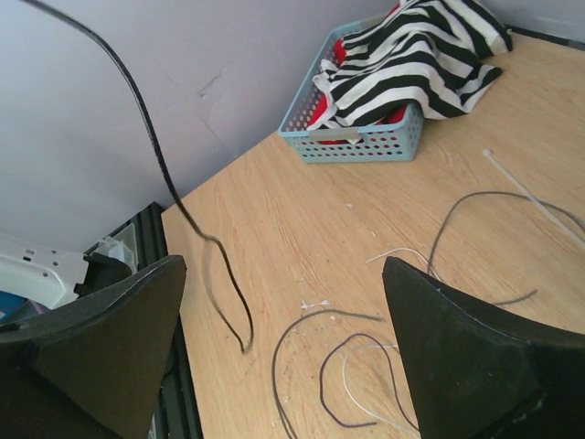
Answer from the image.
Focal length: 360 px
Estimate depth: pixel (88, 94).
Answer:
63 centimeters or so.
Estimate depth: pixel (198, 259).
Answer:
62 centimeters or so.
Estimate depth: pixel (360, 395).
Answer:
37 centimeters or so.
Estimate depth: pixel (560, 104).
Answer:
47 centimeters or so.
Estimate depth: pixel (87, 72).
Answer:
61 centimeters or so.
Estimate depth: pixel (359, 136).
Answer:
51 centimeters or so.
